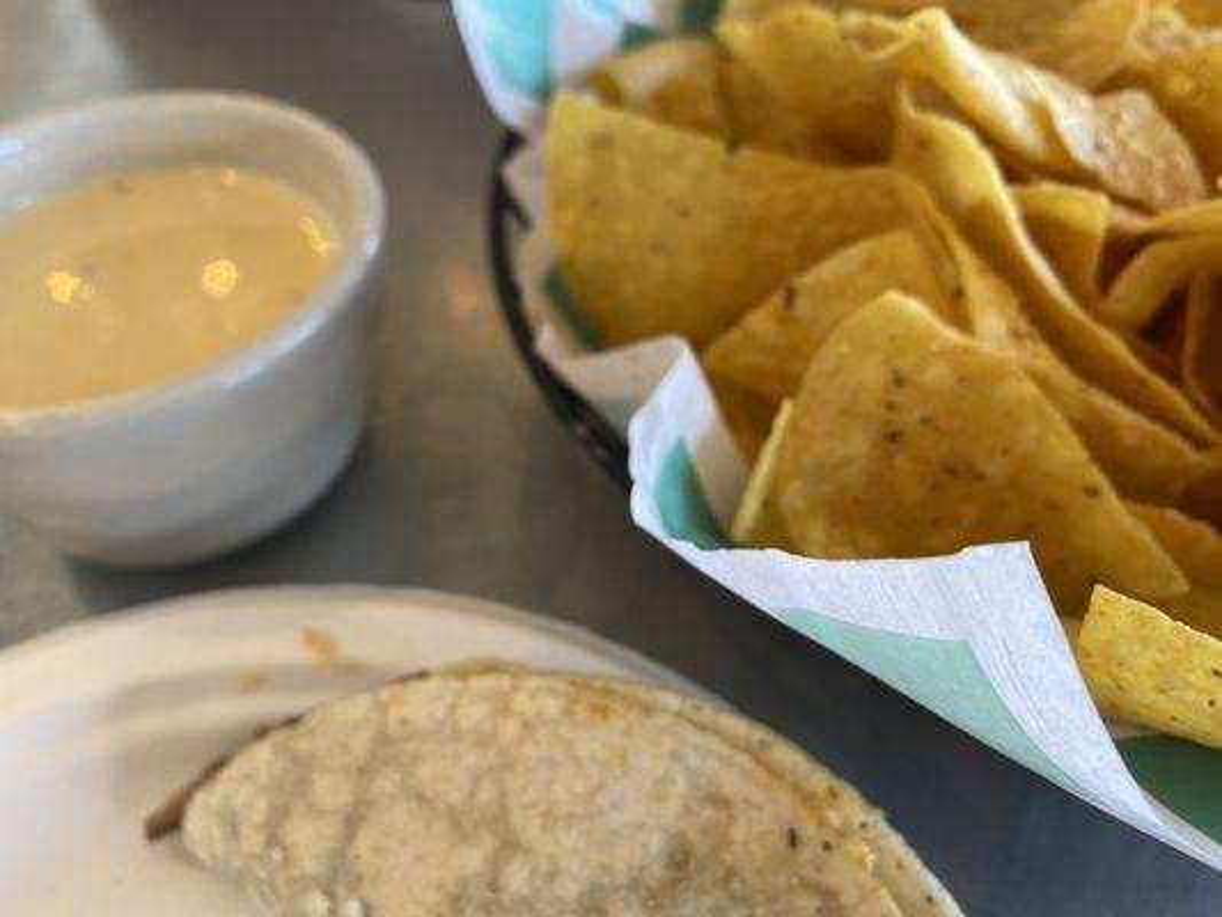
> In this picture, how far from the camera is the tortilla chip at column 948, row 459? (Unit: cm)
Approximately 30.4 centimetres.
